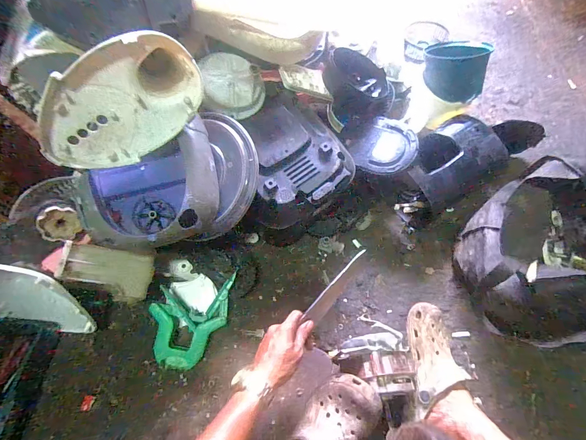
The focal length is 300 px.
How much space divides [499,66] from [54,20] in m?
1.249

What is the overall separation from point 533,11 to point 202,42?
130.4 centimetres

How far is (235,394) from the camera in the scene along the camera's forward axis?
432 mm

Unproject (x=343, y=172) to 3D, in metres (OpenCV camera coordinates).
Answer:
(0.103, -0.097, 0.617)

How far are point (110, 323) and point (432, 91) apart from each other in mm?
984

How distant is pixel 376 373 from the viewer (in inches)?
20.41

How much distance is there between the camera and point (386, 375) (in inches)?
20.25

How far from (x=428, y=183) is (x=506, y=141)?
0.991 feet

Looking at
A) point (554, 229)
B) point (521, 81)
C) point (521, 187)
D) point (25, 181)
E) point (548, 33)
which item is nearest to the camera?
point (521, 187)

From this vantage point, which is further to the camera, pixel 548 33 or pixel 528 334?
pixel 548 33

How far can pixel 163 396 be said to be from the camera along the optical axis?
1.992ft

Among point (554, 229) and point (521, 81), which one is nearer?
point (554, 229)

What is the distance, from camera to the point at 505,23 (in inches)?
44.98

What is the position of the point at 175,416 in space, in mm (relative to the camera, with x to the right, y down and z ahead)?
(-233, 390, 598)

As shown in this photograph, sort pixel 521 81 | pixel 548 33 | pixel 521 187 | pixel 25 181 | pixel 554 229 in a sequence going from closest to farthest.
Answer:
pixel 521 187
pixel 554 229
pixel 25 181
pixel 521 81
pixel 548 33

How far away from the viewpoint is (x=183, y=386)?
0.614 m

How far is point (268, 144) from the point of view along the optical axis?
2.058 ft

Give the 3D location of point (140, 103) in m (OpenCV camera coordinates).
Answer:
(-0.242, -0.184, 0.478)

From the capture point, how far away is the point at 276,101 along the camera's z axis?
0.664 meters

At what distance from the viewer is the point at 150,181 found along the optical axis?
511mm

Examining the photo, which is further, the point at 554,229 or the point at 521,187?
the point at 554,229

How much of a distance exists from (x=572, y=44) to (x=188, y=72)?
54.25 inches

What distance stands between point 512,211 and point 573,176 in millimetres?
88
